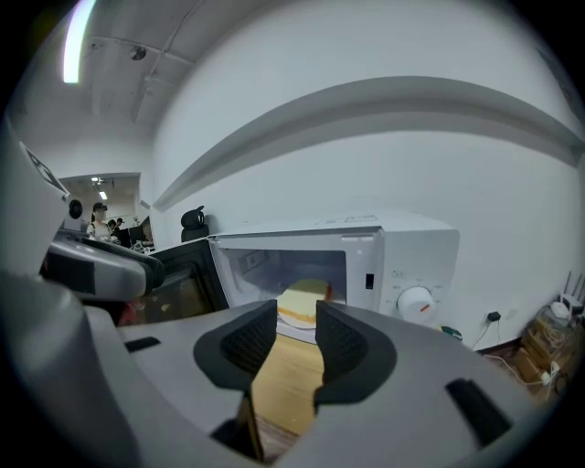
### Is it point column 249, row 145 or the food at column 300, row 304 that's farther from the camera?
point column 249, row 145

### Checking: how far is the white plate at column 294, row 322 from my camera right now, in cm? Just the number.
25.9

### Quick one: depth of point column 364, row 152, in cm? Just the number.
51.6

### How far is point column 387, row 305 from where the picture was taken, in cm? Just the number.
12.9

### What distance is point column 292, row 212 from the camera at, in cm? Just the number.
73.0

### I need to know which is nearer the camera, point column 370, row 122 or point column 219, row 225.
point column 370, row 122

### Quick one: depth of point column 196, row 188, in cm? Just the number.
117.4

